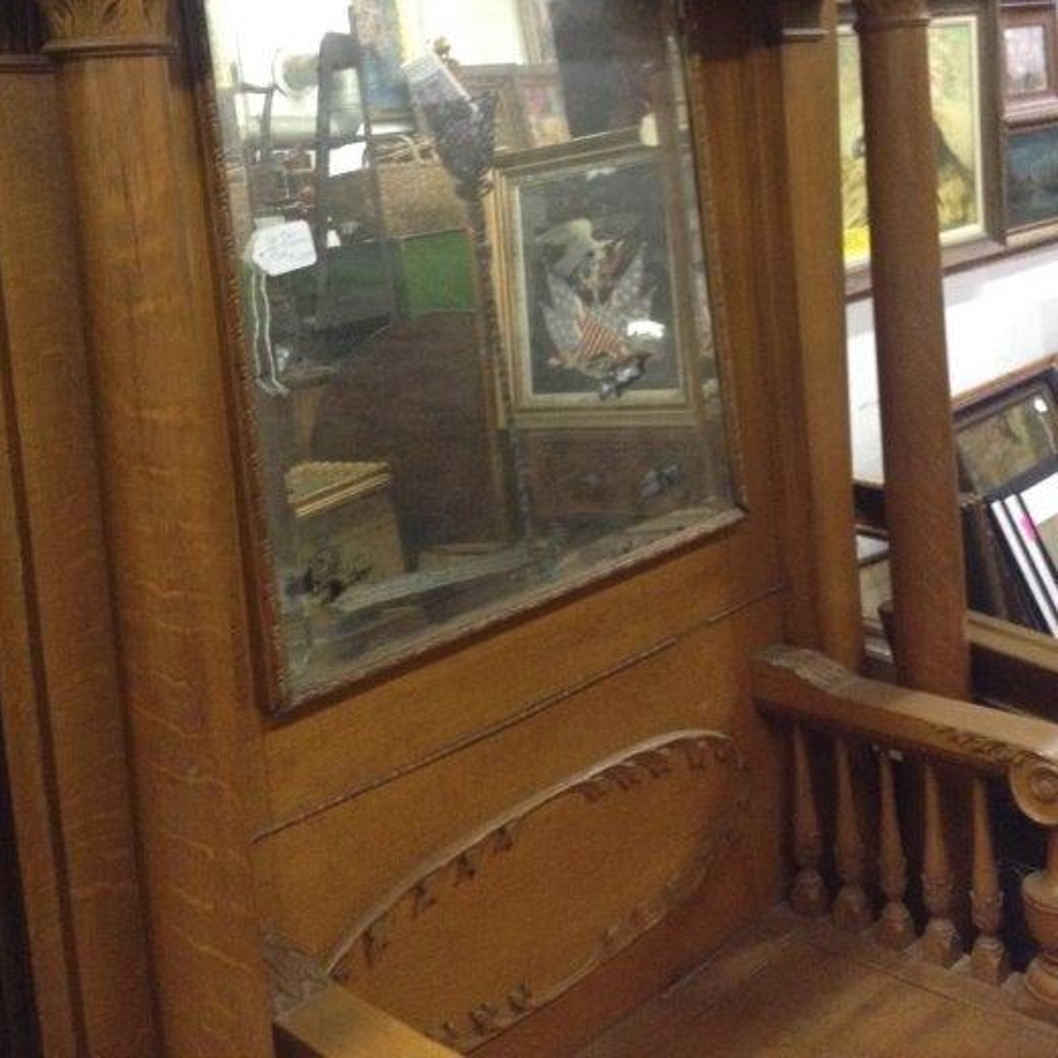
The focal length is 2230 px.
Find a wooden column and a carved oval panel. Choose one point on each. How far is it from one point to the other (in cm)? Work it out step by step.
Wooden column: pixel (908, 285), depth ≈ 294.6 cm
Carved oval panel: pixel (546, 890), depth ≈ 278.0 cm
Gap across the image ≈ 89.4 cm
Depth gap = 294.6 − 278.0 = 16.6 cm
Distance = √(gap across the image² + depth gap²) = √(89.4² + 16.6²) = 90.9 cm
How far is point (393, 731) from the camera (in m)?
2.60
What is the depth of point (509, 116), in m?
2.71
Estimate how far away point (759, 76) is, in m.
3.01
